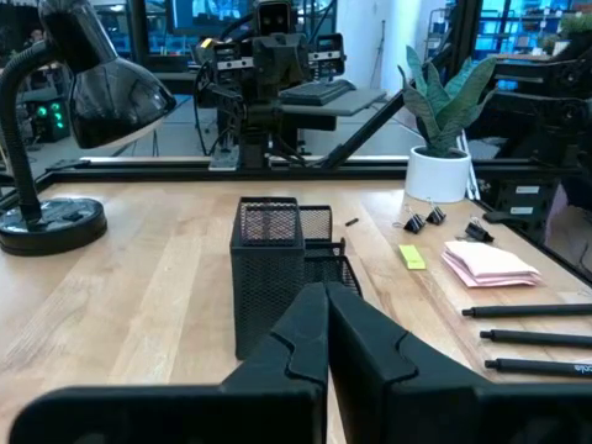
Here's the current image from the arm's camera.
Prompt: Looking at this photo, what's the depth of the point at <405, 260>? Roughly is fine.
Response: 47 centimetres

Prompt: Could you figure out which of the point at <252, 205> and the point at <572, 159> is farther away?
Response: The point at <572, 159>

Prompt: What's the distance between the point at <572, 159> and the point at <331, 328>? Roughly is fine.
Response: 87 centimetres

